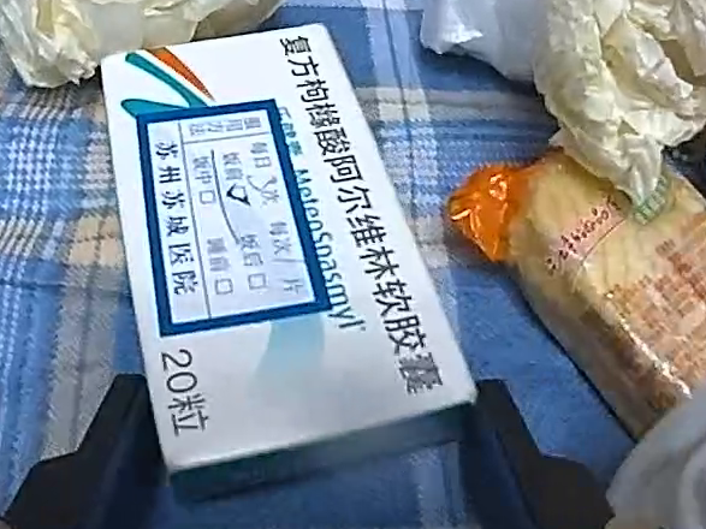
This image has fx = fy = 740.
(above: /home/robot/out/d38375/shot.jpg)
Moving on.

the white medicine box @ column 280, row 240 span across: 4.8 cm
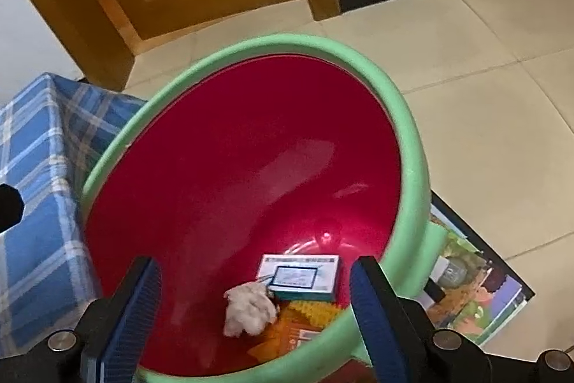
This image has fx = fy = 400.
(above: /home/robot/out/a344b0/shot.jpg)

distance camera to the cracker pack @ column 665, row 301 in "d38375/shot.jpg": 12.4 cm
